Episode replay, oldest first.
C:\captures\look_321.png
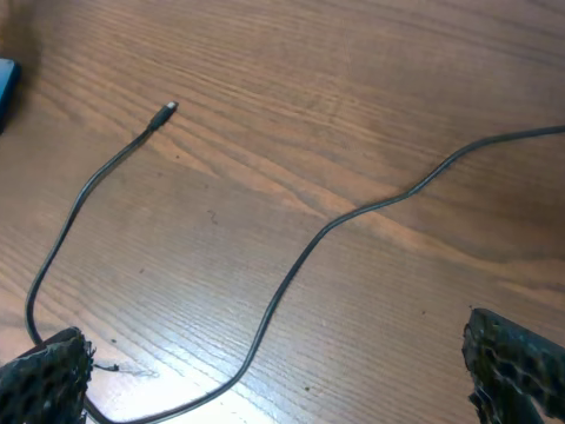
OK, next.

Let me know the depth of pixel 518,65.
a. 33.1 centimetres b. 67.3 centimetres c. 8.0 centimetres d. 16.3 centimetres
a

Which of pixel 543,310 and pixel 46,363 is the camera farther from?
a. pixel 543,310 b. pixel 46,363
a

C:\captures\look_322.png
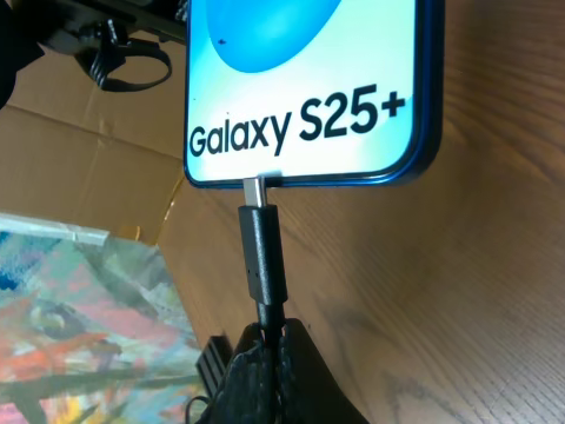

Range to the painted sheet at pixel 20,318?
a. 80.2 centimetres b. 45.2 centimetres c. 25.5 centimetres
a

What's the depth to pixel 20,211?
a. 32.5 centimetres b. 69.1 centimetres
b

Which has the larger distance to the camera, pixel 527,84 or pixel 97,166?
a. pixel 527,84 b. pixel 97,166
b

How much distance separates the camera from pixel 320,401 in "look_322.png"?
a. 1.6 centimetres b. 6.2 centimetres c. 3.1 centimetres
b

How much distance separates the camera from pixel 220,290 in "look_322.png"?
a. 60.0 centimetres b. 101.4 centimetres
a

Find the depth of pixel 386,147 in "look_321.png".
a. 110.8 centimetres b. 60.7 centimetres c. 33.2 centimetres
c

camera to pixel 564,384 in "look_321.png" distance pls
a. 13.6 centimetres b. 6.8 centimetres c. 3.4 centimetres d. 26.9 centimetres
b

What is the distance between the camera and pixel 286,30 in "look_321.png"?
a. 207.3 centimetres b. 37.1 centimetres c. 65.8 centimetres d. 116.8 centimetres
b

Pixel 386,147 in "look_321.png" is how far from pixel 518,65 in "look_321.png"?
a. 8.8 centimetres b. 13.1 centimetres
b

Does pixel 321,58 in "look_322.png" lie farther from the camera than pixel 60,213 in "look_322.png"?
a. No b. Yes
a

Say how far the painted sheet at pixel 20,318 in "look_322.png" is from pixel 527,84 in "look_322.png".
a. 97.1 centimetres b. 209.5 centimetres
a

